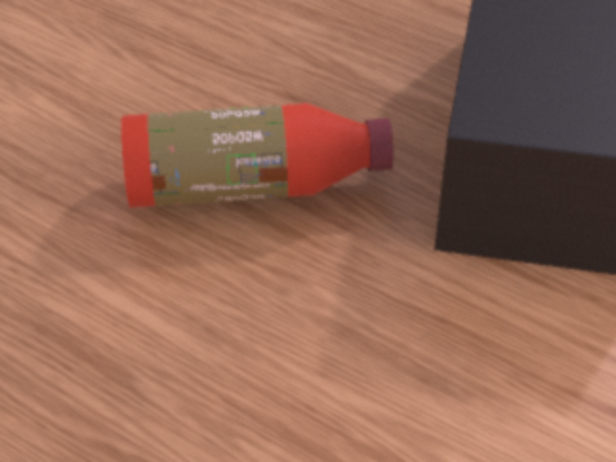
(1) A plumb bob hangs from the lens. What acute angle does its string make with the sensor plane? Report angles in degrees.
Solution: 45°
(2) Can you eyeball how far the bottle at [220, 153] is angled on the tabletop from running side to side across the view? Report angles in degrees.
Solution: 6°
